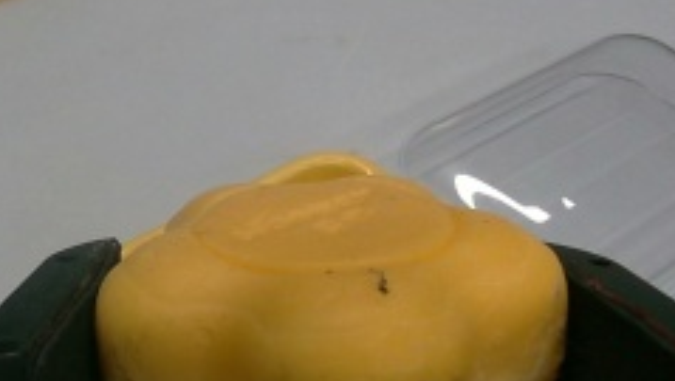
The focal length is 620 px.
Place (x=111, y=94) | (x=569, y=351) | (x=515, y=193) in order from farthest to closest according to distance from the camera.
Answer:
(x=111, y=94) → (x=515, y=193) → (x=569, y=351)

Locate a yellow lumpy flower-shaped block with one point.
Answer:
[329, 331]

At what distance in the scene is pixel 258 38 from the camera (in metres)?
0.294

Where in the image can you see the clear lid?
[611, 148]

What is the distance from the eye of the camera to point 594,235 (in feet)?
0.757

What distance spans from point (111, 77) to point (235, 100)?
0.059 meters

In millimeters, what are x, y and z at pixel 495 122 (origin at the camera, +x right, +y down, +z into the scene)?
(64, -27, 265)

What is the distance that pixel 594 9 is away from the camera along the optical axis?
1.049ft

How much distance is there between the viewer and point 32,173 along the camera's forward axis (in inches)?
9.14

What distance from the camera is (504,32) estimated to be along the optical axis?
0.305 metres

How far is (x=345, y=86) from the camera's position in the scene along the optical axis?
27.6 centimetres

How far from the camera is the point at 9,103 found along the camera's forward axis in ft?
0.842

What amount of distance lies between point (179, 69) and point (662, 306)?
237mm

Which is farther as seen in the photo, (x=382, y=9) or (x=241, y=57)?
(x=382, y=9)

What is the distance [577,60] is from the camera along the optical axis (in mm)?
294

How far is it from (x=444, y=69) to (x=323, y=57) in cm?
5.4

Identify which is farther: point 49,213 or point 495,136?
point 495,136

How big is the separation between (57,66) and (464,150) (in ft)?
0.605

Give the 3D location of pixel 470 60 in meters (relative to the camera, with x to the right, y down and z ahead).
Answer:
(0.058, -0.058, 0.291)
